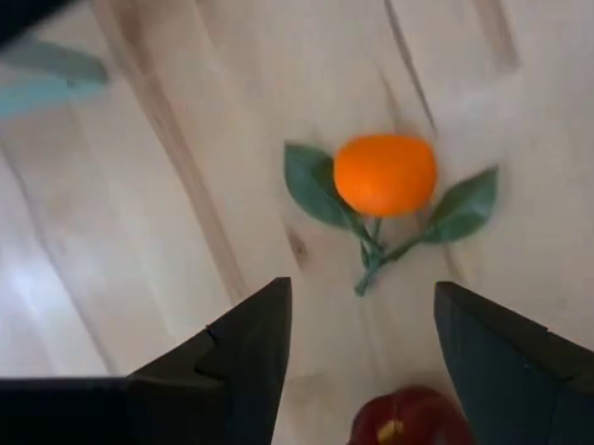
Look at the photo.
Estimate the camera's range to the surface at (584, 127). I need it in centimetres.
16.5 cm

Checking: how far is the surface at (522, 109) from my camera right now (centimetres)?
17.1 cm

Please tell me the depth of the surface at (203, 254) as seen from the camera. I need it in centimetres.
22.3 cm

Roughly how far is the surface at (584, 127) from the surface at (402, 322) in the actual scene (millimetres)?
122 mm

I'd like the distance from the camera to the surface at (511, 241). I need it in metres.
0.180 m

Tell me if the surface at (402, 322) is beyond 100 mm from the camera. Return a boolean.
true

